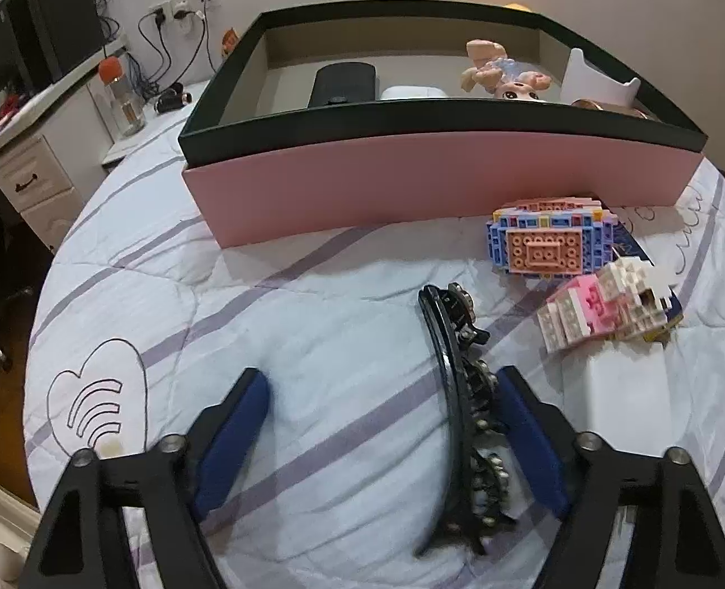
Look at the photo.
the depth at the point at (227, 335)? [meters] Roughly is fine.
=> 0.12m
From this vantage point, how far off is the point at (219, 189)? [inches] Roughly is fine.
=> 5in
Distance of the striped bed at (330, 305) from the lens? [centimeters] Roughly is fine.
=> 13cm
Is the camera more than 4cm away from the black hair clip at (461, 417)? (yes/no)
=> yes
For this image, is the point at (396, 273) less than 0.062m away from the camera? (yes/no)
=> no
